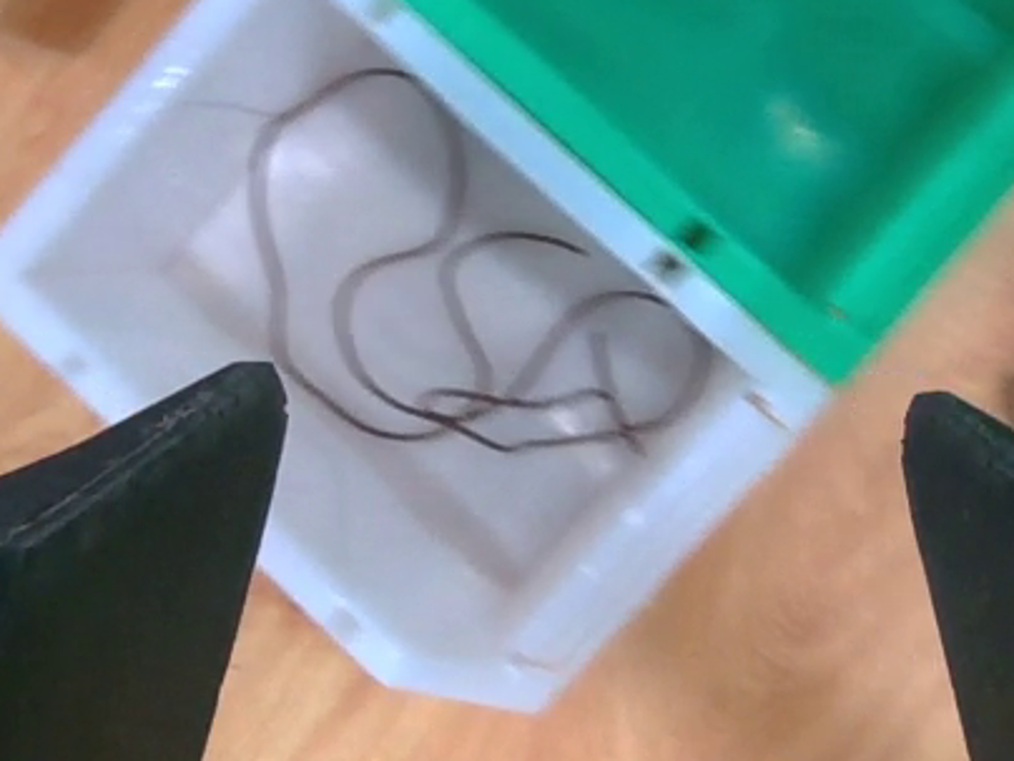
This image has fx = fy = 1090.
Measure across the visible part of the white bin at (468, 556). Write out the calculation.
True span ≈ 18.3 cm
Opposite edges: (119, 96), (659, 584)
Span in pixels = √((659 − 119)² + (584 − 96)²) = 728 px
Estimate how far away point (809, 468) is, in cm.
32.2
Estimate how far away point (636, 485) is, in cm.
28.7
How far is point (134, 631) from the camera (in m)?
0.105
